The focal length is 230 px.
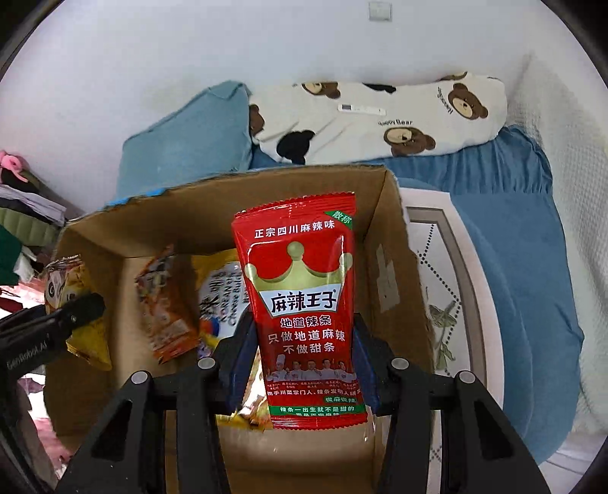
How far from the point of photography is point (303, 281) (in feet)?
0.320

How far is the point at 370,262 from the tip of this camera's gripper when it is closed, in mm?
94

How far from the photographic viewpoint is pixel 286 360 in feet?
0.326

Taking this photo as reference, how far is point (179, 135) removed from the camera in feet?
2.371

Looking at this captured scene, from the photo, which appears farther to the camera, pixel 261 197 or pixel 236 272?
pixel 236 272

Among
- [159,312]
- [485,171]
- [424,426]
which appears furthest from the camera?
[485,171]

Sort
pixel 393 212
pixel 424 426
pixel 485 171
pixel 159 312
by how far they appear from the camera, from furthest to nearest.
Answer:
pixel 485 171 > pixel 159 312 > pixel 393 212 > pixel 424 426

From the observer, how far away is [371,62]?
590 mm

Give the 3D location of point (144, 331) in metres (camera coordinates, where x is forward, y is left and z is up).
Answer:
(0.212, 0.180, -0.081)

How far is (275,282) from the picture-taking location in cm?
9.9

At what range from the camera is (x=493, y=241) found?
507mm

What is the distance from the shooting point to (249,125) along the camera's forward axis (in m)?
0.696

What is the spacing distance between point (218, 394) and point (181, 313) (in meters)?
0.152

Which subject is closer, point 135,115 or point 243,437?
point 243,437

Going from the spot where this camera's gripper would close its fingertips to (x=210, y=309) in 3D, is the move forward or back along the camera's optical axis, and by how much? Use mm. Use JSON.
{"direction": "forward", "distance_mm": 52}

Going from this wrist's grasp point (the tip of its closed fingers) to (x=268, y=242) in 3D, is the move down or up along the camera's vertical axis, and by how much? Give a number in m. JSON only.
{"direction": "up", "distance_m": 0.044}

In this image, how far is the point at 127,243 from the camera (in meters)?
0.201

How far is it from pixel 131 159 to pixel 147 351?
98.3 cm

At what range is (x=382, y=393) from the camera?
0.202ft

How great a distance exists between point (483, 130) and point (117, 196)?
4.797 feet

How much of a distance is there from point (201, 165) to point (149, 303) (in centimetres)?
68.4

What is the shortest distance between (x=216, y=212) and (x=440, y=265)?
0.722 feet

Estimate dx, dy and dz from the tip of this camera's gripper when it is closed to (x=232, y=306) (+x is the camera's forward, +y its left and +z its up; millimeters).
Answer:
(50, 58, -1)

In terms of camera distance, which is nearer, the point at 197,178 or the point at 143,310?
the point at 143,310

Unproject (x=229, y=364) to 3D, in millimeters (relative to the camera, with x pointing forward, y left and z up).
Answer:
(73, 26, -36)

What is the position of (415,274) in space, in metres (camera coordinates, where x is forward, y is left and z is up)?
(0.114, -0.058, -0.008)

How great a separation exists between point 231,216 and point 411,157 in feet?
2.196
